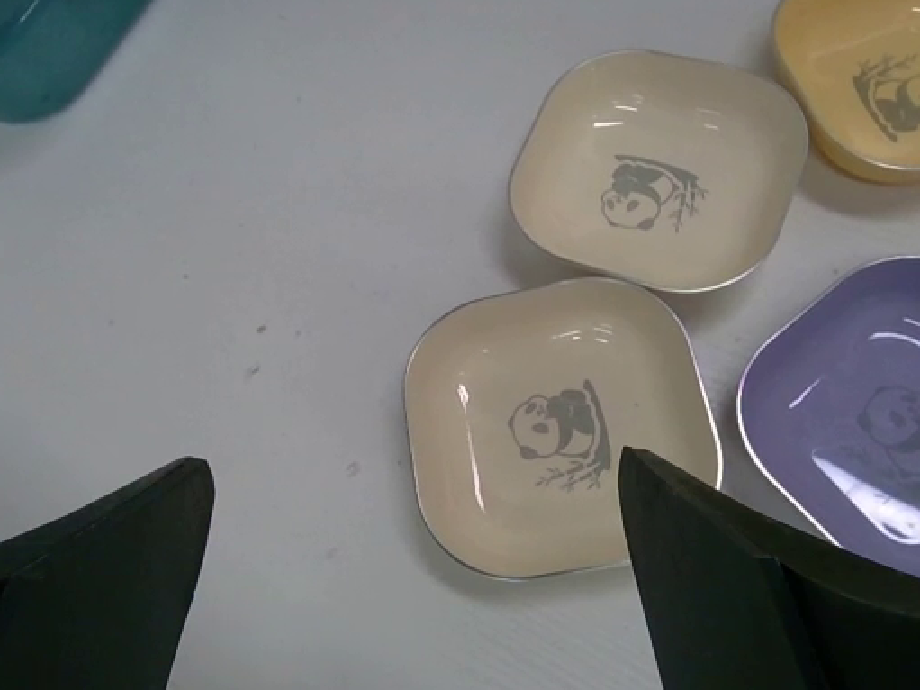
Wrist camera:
[request] What sign is the yellow plate at (893, 40)'s horizontal offset from centre if leftward counts as positive, negative or positive?
1) negative 2) positive
[reply] 1
[request] If this photo were rotated a quarter turn anticlockwise, which part would the yellow plate at (893, 40) end up in, bottom or top?
1) bottom 2) top
[reply] 2
